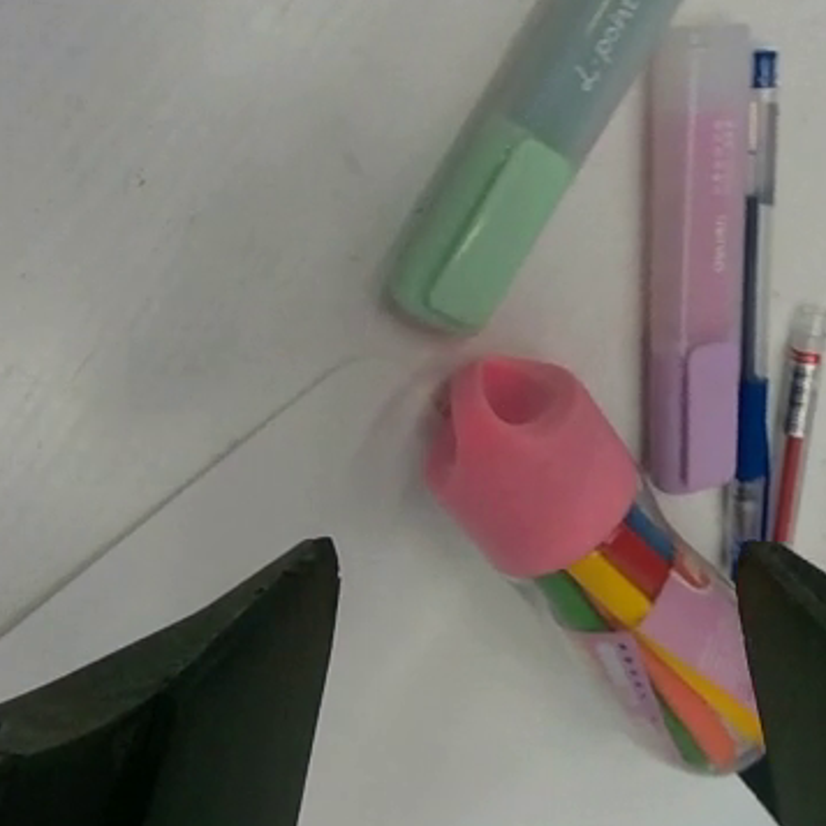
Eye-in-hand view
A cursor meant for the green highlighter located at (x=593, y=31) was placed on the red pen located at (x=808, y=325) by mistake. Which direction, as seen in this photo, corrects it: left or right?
left
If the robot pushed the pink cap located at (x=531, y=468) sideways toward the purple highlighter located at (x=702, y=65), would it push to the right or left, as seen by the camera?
right
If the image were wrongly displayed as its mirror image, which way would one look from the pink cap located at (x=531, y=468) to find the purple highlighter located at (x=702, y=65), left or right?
left
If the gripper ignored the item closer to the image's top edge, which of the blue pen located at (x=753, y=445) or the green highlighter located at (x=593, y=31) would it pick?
the blue pen
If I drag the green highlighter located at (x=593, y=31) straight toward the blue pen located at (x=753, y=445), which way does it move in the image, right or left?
right
